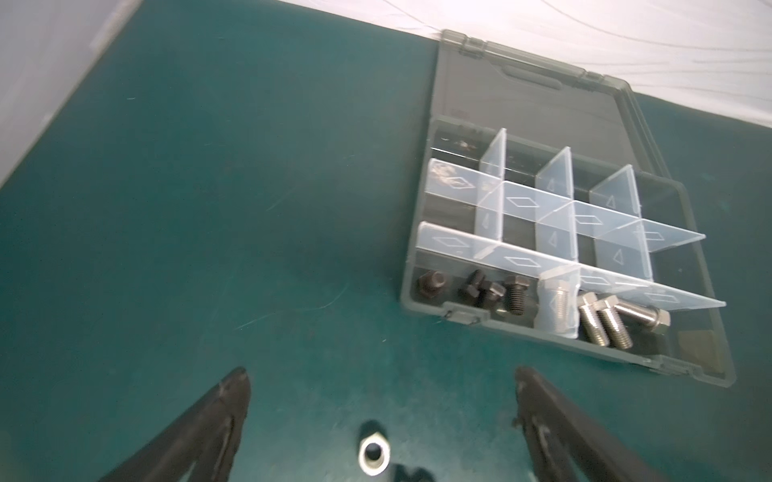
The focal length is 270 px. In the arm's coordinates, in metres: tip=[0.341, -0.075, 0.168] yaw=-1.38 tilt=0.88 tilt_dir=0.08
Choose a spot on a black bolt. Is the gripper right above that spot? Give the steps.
Black bolt: at (432, 280)
Spot straight below the gripper: (354, 371)
Gap right in the image ≈ 0.065 m
Gap up in the image ≈ 0.069 m
Image right, in the arm's axes = (cos(yaw), sin(yaw)) = (cos(-1.38), sin(-1.38)) = (0.190, -0.982)
Image up, in the arm's axes = (-sin(yaw), cos(yaw)) = (0.982, 0.190)
Move = gap right × image right + gap up × image up = 0.065 × (0.190, -0.982) + 0.069 × (0.982, 0.190) = (0.080, -0.051) m
Target = tip + move = (0.341, -0.075) + (0.080, -0.051) = (0.421, -0.126) m
Distance to move = √(0.080² + (-0.051)²) = 0.095 m
Lined up (within 0.02 m)? 0.095 ≥ 0.02, so no
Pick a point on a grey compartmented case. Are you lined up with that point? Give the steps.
Grey compartmented case: at (551, 198)
Spot straight below the gripper: (354, 371)
Gap right in the image ≈ 0.185 m
Gap up in the image ≈ 0.142 m
Image right, in the arm's axes = (cos(yaw), sin(yaw)) = (cos(-1.38), sin(-1.38)) = (0.190, -0.982)
Image up, in the arm's axes = (-sin(yaw), cos(yaw)) = (0.982, 0.190)
Move = gap right × image right + gap up × image up = 0.185 × (0.190, -0.982) + 0.142 × (0.982, 0.190) = (0.175, -0.155) m
Target = tip + move = (0.341, -0.075) + (0.175, -0.155) = (0.516, -0.230) m
Distance to move = √(0.175² + (-0.155)²) = 0.234 m
Lined up (within 0.02 m)? 0.234 ≥ 0.02, so no
